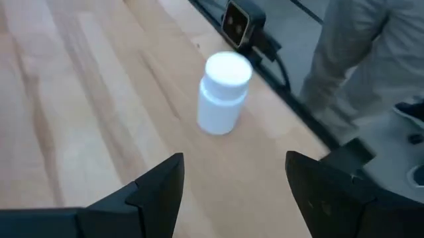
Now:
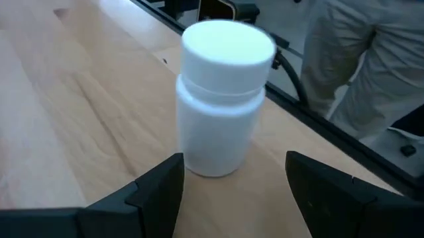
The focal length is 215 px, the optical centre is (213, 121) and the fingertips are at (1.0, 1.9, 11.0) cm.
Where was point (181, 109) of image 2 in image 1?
[201, 97]
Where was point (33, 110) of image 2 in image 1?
[120, 74]
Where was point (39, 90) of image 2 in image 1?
[121, 60]
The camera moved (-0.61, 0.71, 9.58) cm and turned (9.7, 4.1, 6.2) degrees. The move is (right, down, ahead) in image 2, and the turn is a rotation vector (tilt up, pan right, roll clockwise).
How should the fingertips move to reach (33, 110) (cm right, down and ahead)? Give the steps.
Same point in image 1: (120, 74)
Lens distortion: small
Corrected for the turn = (120, 74) rotated by (-9.7, -4.1, -6.2) degrees = (100, 121)
Parallax in x = 100 − 33 = 67 px
Pixels from centre = 100 − 213 = -113 px
Depth = (focal length × move right − pixels from centre × move ahead) / parallax = (215 × (-0.61) − (-113) × 9.58) / 67 = (-131.15 − (-1082.54)) / 67 = 951.39 / 67 = 14.2 cm
Right of the camera ≈ -12.1 cm
Down from the camera ≈ -0.7 cm
From the fingertips = (right, down, depth) − fingertips = (-12.1, -0.7, 14.2) − (1.0, 1.9, 11.0) = (-13.1, -2.6, 3.2) cm
If I closed now, would that point be between the fingertips? no
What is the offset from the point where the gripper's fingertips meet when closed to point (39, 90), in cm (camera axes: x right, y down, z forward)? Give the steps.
Same point in image 1: (121, 60)
Lens distortion: small
Corrected for the turn = (121, 60) rotated by (-9.7, -4.1, -6.2) degrees = (101, 107)
Parallax in x = 101 − 39 = 62 px
Pixels from centre = 101 − 213 = -112 px
Depth = (focal length × move right − pixels from centre × move ahead) / parallax = (215 × (-0.61) − (-112) × 9.58) / 62 = (-131.15 − (-1072.96)) / 62 = 941.81 / 62 = 15.2 cm
Right of the camera ≈ -12.5 cm
Down from the camera ≈ -2.2 cm
From the fingertips = (right, down, depth) − fingertips = (-12.5, -2.2, 15.2) − (1.0, 1.9, 11.0) = (-13.5, -4.1, 4.2) cm
If I closed now, would that point be between the fingertips? no
